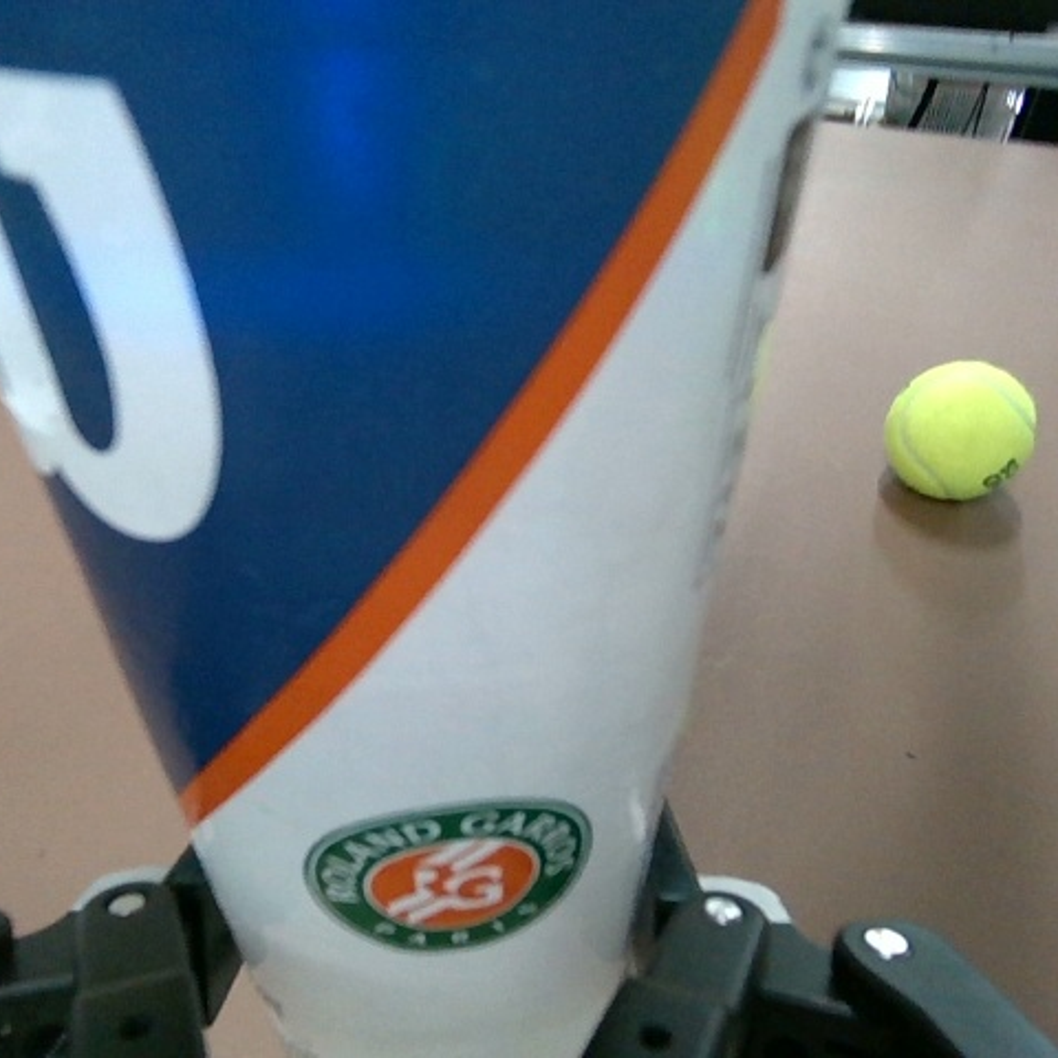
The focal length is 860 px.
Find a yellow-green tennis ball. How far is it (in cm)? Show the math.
Position in the image: (959, 430)
Edges: (959, 362), (959, 499)
Apparent size = 499 - 362 = 137 px
Actual size ≈ 7.0 cm
Distance from the camera = focal length * actual size / apparent size = 860 * 7.0 / 137 = 43.9 cm
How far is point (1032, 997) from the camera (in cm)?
26.4
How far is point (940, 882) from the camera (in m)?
0.292
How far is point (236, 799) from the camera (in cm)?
8.0
